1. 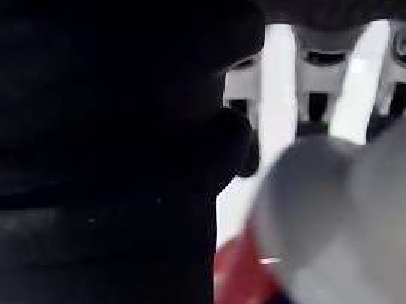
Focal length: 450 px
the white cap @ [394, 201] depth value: 9.7cm
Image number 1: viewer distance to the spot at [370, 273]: 10.2cm
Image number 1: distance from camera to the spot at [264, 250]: 11.5cm
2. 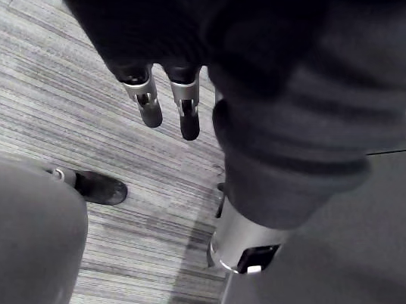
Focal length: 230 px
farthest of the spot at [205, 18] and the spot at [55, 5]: the spot at [55, 5]
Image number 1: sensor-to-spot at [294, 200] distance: 10.8cm
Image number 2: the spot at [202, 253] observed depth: 64.2cm
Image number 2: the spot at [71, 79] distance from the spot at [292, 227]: 61.5cm
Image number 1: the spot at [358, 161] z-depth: 10.3cm
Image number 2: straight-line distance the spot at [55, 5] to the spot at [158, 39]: 65.3cm
